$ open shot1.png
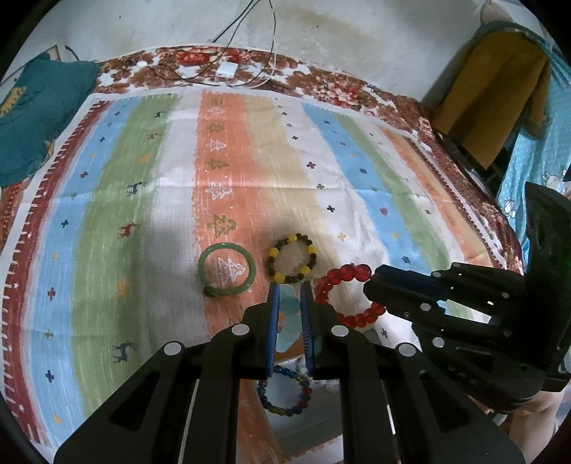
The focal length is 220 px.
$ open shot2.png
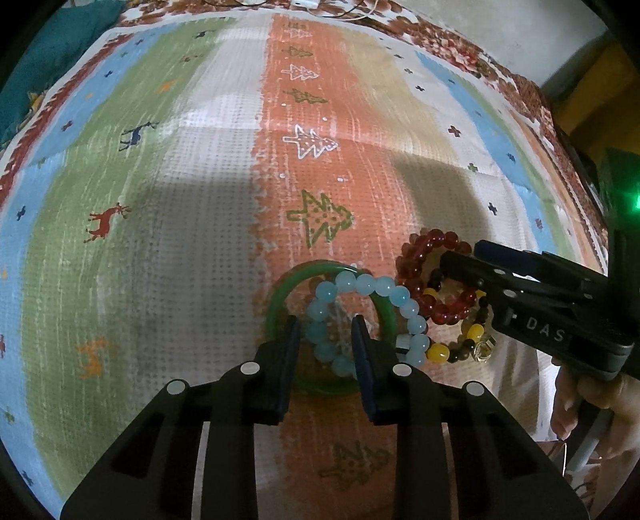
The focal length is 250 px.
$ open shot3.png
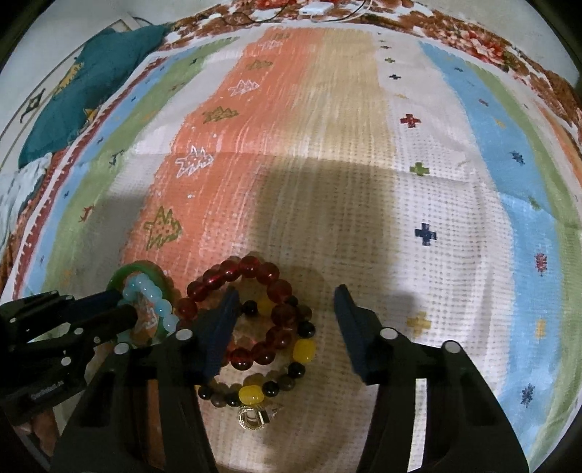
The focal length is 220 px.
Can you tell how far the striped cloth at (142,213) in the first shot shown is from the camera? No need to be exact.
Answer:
27cm.
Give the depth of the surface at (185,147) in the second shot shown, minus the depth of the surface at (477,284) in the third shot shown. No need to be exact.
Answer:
3cm.
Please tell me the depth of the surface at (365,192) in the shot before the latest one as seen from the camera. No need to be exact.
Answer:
17cm.
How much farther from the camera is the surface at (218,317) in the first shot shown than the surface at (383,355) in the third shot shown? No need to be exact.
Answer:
16cm.
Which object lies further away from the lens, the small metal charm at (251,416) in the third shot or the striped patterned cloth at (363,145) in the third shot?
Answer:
The striped patterned cloth.
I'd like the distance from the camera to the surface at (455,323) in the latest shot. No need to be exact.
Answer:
10cm.
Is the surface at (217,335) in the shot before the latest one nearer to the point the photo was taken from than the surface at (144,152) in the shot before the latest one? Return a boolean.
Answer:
True
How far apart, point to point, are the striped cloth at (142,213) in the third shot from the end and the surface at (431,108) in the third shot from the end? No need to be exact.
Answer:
151cm.
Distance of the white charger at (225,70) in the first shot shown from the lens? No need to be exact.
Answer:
61cm.
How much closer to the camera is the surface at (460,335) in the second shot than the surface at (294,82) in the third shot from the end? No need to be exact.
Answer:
55cm.
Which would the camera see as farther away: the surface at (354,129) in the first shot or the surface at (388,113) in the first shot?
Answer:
The surface at (388,113) in the first shot.
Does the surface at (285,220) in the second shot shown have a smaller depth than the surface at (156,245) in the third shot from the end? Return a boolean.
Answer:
True
